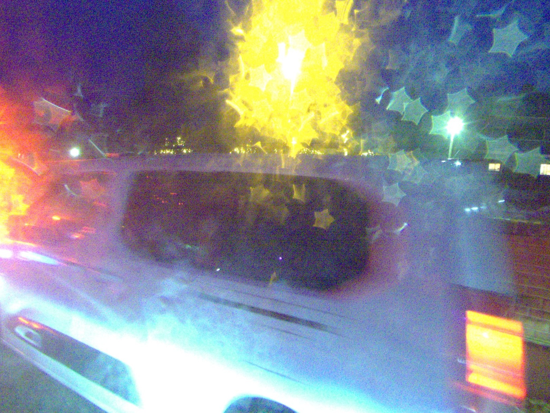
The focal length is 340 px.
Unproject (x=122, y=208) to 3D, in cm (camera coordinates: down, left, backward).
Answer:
(1, 96, -211)

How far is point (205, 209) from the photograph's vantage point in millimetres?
1710

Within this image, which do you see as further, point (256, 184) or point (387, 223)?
point (256, 184)

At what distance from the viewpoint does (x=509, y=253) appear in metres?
1.09

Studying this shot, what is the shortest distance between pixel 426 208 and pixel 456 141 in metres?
0.33

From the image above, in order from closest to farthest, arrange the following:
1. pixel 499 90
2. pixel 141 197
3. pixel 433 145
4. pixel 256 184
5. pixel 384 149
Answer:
1. pixel 499 90
2. pixel 433 145
3. pixel 384 149
4. pixel 256 184
5. pixel 141 197

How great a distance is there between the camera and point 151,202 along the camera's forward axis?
202 cm

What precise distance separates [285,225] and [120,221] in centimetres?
112

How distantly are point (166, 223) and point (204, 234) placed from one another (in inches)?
19.0

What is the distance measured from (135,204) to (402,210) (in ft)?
5.26

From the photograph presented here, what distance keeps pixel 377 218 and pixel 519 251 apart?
18.2 inches

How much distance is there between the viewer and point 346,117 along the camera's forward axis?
1431mm

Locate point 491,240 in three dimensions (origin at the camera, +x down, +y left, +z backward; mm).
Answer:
(110, -732, -1148)

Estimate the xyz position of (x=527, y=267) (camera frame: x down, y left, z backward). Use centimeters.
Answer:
(18, -79, -106)

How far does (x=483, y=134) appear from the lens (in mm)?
1198

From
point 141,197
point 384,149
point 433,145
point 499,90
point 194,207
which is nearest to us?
point 499,90

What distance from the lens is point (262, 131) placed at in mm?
1736

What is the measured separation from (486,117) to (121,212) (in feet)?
6.34

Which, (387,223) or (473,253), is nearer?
(473,253)

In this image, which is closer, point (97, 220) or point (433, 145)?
point (433, 145)

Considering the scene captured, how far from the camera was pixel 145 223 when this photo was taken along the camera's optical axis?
2028mm

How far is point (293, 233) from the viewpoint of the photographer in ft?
5.57

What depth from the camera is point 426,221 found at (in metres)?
1.15
